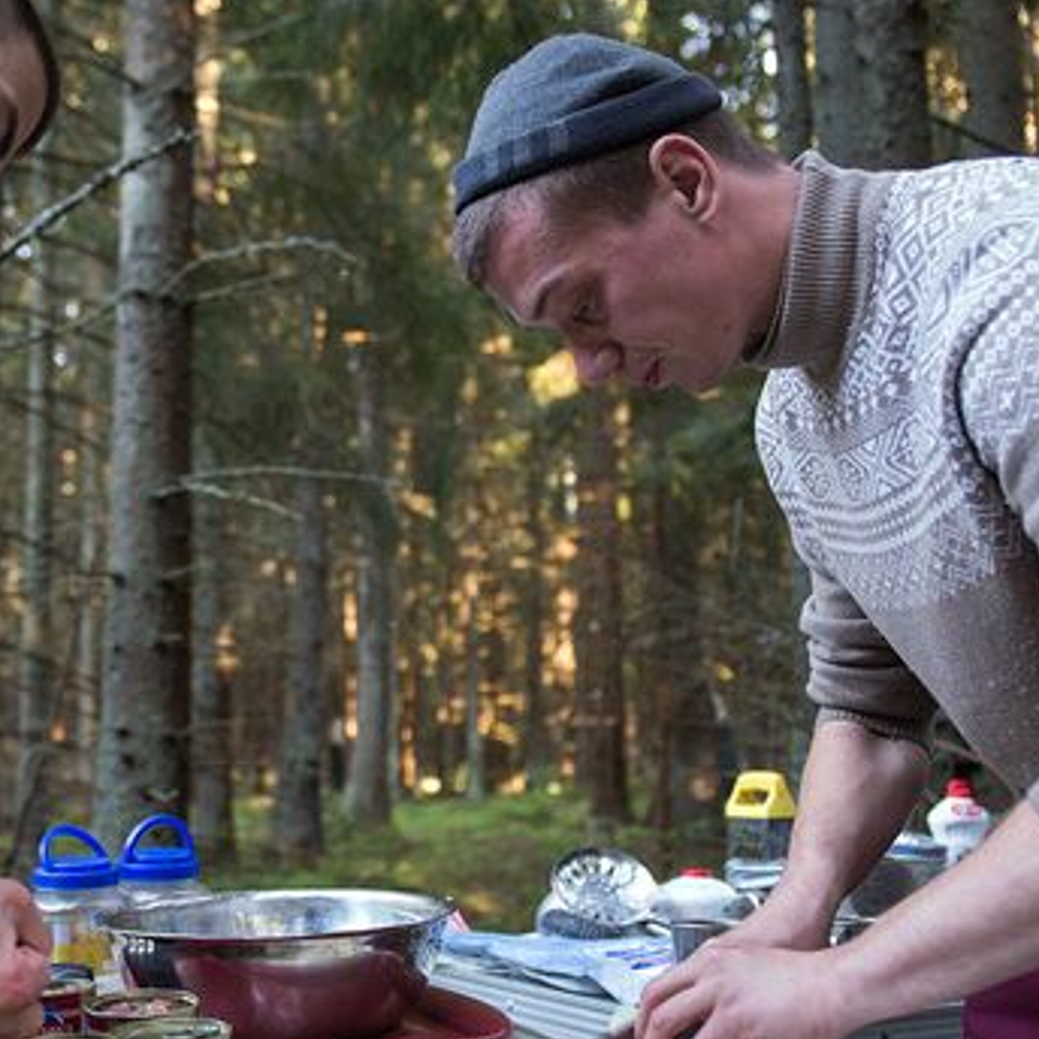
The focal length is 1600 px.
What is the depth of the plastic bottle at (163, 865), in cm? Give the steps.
Opposite edges: (162, 812), (161, 904)
True span ≈ 15.4 cm
Span in the image = √((162 - 161)² + (904 - 812)²) = 92 px
Distance from the camera = focal length × true span / span in the image = 1600 × 15.4 / 92 = 267.8 cm
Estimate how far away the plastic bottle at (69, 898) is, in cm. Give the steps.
Opposite edges: (75, 824), (76, 967)
True span ≈ 22.4 cm
Span in the image = √((76 - 75)² + (967 - 824)²) = 143 px
Distance from the camera = focal length × true span / span in the image = 1600 × 22.4 / 143 = 250.6 cm
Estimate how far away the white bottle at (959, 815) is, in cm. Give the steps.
Opposite edges: (946, 782), (982, 840)
True span ≈ 11.8 cm
Span in the image = √((982 - 946)² + (840 - 782)²) = 68 px
Distance from the camera = focal length × true span / span in the image = 1600 × 11.8 / 68 = 277.6 cm
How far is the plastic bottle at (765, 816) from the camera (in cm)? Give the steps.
Opposite edges: (760, 769), (760, 863)
True span ≈ 17.4 cm
Span in the image = 863 - 769 = 94 px
Distance from the camera = focal length × true span / span in the image = 1600 × 17.4 / 94 = 296.2 cm
